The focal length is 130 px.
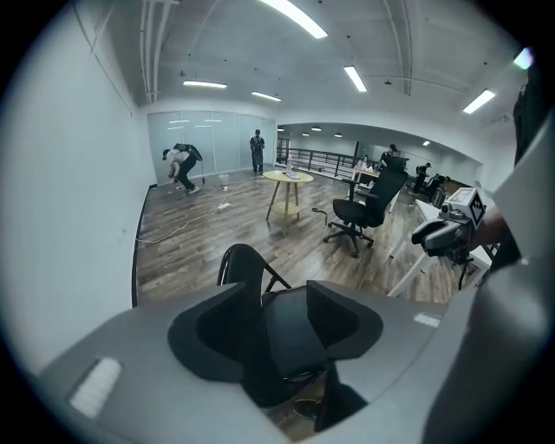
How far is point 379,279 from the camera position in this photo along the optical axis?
1.059 m

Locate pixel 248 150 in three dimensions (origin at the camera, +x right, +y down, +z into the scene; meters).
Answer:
(-1.188, -2.884, 5.097)

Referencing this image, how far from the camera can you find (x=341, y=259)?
1.320 metres

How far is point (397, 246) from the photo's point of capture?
1.451m

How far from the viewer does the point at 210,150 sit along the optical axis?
4.074 metres

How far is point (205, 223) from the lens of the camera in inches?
69.90

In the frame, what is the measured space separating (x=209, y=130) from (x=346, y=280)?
540.3 cm

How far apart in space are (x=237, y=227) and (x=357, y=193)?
1.476 meters

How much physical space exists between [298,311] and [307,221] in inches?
61.91

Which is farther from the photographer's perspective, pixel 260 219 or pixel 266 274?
pixel 260 219

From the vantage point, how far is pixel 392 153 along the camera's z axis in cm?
256.2

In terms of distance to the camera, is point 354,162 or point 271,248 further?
point 354,162

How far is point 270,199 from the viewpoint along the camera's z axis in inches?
103.32

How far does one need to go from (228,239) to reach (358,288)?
4.821ft

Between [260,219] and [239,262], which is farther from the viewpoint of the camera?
[260,219]

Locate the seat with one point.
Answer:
(294, 343)

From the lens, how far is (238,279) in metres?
0.286

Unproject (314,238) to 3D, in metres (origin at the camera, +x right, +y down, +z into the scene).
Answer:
(0.483, 0.246, 1.640)
